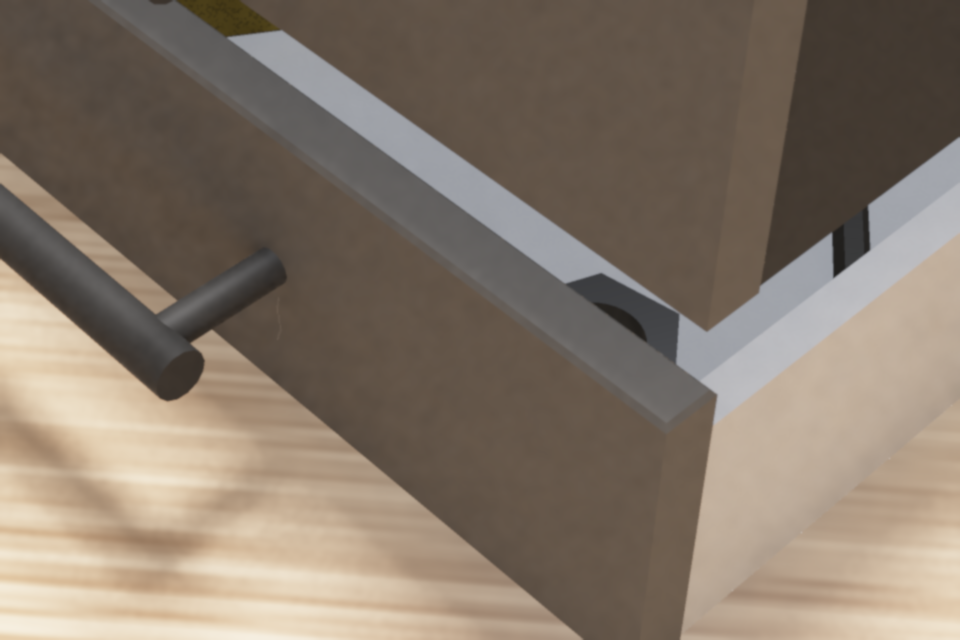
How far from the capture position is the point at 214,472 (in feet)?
1.41

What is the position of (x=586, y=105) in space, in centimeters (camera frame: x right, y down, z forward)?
(1.6, -3.1, 31.3)

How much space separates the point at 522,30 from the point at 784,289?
14.7 cm

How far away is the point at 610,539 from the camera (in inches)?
14.12

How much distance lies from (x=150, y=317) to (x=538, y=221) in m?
0.10

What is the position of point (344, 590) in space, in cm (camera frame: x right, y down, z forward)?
(-2.6, 5.2, 40.9)

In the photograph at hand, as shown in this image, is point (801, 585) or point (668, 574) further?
point (801, 585)

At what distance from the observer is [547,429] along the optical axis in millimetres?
355

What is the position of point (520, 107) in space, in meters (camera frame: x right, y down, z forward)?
(0.006, -0.032, 0.326)

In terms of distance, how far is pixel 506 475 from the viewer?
0.37 metres

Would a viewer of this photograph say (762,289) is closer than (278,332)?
No

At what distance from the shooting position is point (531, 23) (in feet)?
1.02

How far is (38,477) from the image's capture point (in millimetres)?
427

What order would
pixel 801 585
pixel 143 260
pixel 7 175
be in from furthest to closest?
pixel 7 175 > pixel 143 260 > pixel 801 585

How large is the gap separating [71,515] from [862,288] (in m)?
0.16

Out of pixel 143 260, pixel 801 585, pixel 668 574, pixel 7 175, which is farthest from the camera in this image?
pixel 7 175

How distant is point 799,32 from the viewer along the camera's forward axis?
0.946 feet

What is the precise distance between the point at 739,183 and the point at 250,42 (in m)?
0.22

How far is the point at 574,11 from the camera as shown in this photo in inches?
11.95

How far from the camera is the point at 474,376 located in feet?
1.20

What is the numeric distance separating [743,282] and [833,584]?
0.11m

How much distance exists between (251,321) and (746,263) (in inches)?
5.25
